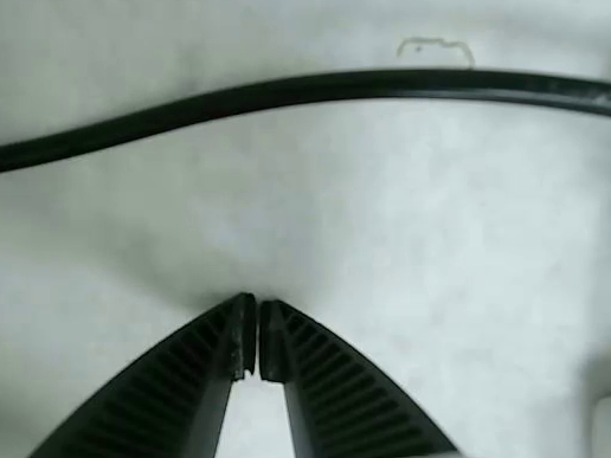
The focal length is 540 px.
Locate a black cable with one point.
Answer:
[289, 92]

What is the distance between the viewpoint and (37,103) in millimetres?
100

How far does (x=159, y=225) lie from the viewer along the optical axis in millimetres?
111

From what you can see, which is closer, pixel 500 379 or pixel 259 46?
pixel 259 46

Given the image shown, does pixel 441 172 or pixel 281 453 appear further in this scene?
pixel 281 453

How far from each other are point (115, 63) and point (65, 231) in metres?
0.038

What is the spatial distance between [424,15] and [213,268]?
6.4 cm

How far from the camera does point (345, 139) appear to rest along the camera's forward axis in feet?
0.339

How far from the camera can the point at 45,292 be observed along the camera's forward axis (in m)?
0.119

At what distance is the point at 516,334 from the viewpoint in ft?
0.408

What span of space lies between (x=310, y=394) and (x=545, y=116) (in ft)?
0.216

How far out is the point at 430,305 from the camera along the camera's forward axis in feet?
0.396

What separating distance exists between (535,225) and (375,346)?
4.3 cm

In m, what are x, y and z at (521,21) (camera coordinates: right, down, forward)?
(0.036, -0.035, 0.095)

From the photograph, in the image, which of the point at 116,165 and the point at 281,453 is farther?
the point at 281,453

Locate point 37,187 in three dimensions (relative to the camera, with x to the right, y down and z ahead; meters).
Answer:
(-0.055, -0.009, 0.108)

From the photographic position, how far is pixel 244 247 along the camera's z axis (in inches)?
4.48

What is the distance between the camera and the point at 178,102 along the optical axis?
0.324ft
